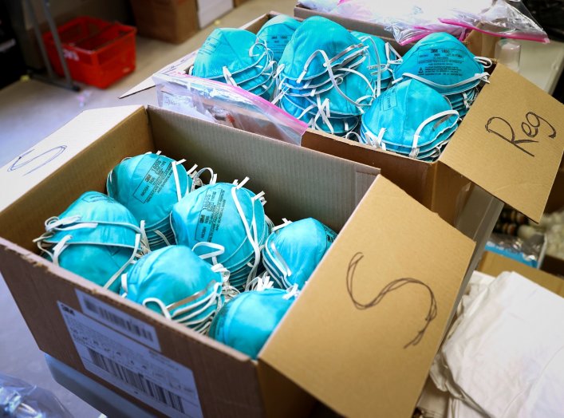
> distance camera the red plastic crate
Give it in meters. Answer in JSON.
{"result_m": 2.62}
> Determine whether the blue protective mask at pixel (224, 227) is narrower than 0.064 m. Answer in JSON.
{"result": false}
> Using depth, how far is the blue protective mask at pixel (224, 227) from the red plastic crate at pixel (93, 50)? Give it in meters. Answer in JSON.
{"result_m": 1.72}
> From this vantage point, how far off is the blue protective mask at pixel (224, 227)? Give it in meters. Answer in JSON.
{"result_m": 1.08}
